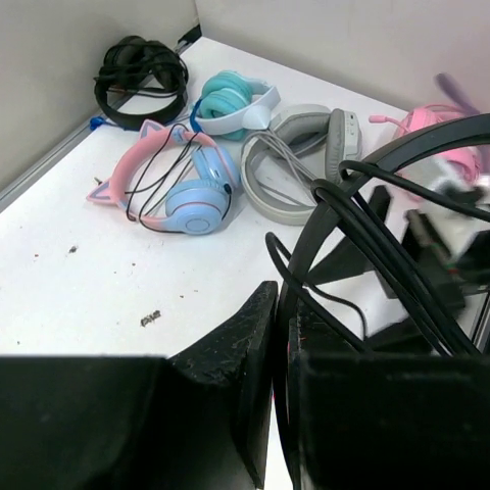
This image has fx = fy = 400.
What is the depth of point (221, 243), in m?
0.595
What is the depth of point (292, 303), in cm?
11.7
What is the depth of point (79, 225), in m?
0.605
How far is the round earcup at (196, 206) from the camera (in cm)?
54.0
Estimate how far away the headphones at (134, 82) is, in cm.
69.6
